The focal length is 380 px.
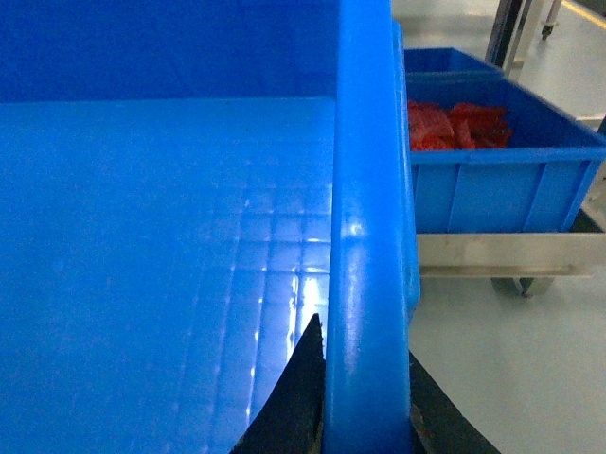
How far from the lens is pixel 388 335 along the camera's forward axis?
0.246 feet

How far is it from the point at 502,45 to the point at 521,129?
1.505 ft

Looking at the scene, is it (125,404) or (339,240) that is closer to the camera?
(339,240)

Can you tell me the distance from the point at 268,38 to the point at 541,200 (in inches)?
23.41

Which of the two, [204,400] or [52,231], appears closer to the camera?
[204,400]

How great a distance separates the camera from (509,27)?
112.1 cm

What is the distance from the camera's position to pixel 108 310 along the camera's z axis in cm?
24.5

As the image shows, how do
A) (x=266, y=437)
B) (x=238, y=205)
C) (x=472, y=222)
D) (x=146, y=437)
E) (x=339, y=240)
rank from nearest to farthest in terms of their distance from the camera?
(x=266, y=437), (x=339, y=240), (x=146, y=437), (x=238, y=205), (x=472, y=222)

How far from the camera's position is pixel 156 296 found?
9.69 inches

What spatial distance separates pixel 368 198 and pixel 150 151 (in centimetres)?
25.6

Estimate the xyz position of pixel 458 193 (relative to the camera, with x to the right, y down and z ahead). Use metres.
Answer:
(0.256, -0.072, 0.649)

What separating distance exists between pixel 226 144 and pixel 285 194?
0.07 meters

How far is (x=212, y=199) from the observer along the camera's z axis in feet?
0.90

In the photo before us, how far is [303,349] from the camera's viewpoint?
7.8 centimetres

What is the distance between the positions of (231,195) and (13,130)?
0.663 ft

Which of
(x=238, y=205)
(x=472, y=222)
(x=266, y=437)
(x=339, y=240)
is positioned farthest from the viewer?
(x=472, y=222)

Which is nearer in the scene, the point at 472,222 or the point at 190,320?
the point at 190,320

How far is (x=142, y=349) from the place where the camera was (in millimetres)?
232

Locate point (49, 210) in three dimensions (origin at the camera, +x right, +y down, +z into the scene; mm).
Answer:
(-194, -18, 280)

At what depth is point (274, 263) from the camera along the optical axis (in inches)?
9.84

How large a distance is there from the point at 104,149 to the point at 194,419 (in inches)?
8.50

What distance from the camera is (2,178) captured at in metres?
0.29

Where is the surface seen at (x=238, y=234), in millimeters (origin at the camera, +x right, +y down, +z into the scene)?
(-49, -1, 261)
